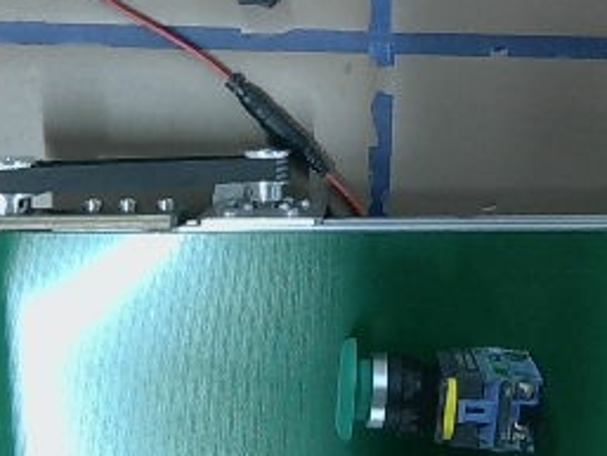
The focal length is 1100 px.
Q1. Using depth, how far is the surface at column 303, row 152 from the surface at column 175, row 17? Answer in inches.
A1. approx 3.2 inches

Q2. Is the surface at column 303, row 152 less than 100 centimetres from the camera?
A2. yes

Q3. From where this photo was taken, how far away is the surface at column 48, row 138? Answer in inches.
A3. About 19.8 inches.

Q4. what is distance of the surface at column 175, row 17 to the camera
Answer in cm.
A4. It's 49.0 centimetres away.

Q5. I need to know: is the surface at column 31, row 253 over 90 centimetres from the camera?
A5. no

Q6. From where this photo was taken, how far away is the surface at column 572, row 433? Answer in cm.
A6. The surface at column 572, row 433 sits about 43.5 centimetres away.

